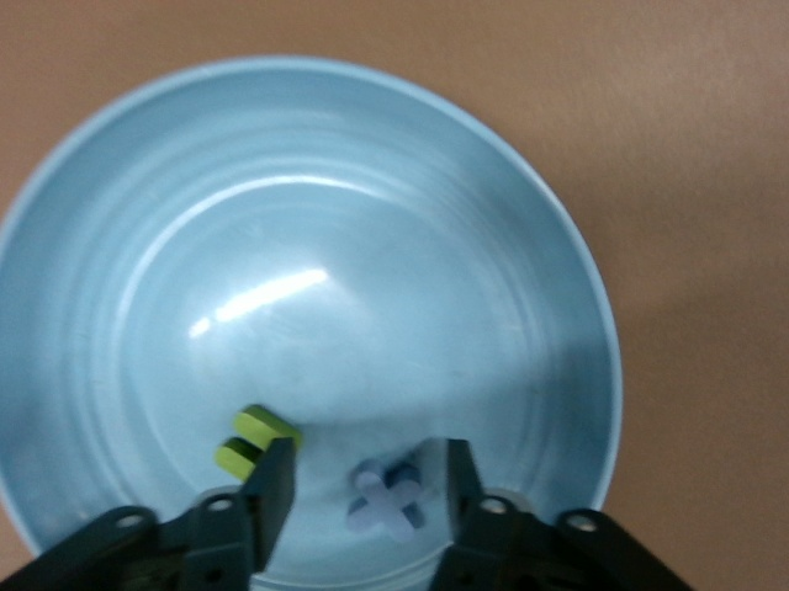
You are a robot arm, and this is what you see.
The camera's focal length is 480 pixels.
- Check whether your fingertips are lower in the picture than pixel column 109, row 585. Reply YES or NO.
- NO.
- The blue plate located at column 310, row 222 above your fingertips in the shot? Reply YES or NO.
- YES.
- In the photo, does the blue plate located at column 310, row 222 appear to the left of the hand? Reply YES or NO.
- YES.
